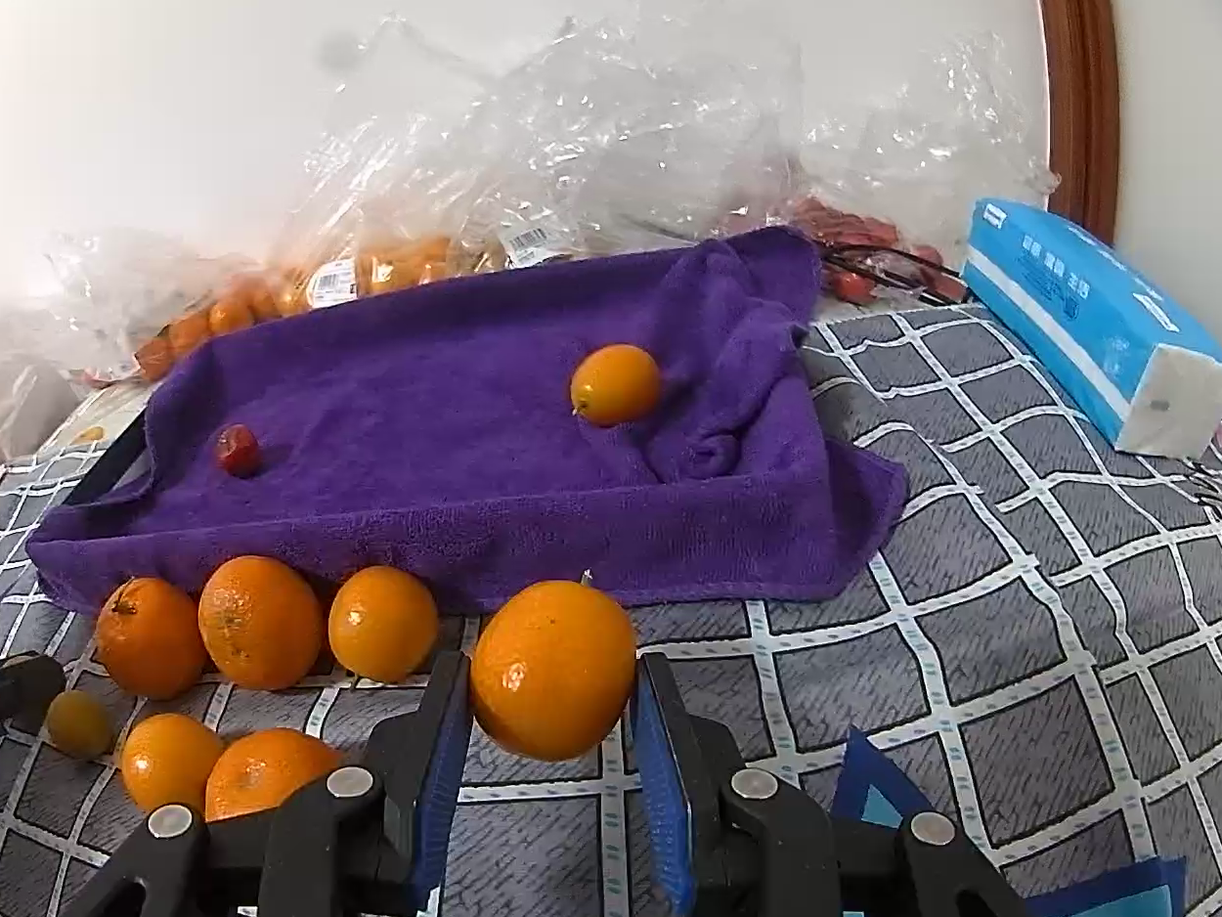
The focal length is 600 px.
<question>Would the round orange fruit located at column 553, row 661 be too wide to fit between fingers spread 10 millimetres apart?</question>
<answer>yes</answer>
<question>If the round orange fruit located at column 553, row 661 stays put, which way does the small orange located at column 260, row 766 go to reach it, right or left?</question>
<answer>right</answer>
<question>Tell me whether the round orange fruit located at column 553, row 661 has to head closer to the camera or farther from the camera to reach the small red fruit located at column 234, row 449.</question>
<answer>farther</answer>
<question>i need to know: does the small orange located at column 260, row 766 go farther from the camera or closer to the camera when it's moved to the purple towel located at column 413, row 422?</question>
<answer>farther</answer>
